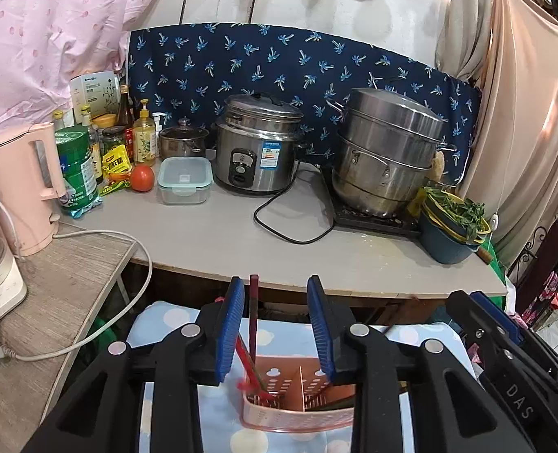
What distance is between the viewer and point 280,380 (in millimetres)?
272

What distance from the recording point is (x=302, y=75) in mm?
753

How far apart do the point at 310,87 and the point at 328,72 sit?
3.36 inches

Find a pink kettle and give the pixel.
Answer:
[25,193]

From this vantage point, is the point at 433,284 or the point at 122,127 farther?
the point at 122,127

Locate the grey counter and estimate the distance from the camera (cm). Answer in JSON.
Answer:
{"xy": [233, 242], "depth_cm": 54.1}

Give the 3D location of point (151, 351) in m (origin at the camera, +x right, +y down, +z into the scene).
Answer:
(-0.043, 0.043, 0.070)

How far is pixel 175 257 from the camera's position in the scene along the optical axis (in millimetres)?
468

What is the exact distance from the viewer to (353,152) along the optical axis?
1.951ft

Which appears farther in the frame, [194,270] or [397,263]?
[397,263]

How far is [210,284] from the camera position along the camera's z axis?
0.52m

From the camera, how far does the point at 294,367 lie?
0.25 m

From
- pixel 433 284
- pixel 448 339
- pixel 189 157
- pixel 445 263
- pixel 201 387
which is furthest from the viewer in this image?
pixel 189 157

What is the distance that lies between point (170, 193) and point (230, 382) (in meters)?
0.46

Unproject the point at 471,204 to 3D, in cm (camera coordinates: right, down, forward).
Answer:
(50.2, -5.1, 51.4)

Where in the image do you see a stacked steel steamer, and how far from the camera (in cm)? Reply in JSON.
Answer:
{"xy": [388, 152], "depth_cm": 53.9}

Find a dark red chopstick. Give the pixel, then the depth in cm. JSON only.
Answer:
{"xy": [254, 320], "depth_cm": 21.5}

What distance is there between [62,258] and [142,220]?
223 millimetres

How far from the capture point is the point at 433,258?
623mm

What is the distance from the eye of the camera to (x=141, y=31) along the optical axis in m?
0.63

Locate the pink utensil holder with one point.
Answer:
(299,405)

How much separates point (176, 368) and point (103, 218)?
1.983 feet

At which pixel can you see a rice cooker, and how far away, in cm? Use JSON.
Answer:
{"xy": [260, 156], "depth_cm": 63.3}
